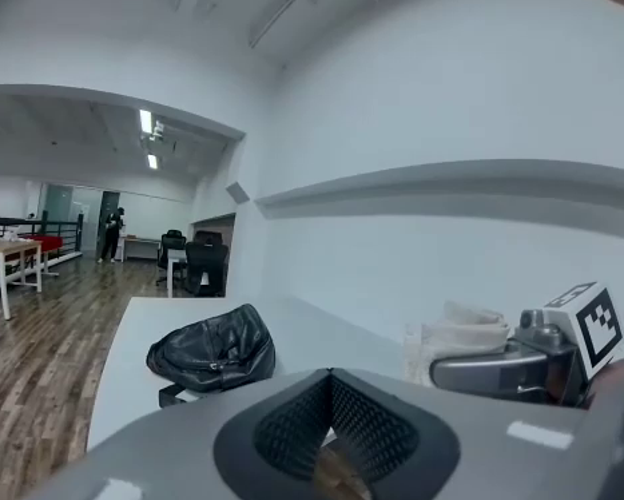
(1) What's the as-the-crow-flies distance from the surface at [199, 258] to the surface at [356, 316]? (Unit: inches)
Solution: About 81.2 inches
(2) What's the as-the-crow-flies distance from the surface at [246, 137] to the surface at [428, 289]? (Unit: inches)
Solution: About 79.0 inches
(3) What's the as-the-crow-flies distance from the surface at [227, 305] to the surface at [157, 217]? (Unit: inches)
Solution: About 230.9 inches
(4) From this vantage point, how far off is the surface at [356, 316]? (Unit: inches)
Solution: About 39.5 inches
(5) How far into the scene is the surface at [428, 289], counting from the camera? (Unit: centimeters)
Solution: About 73.8 centimeters
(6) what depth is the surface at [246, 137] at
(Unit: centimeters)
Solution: About 183.3 centimeters
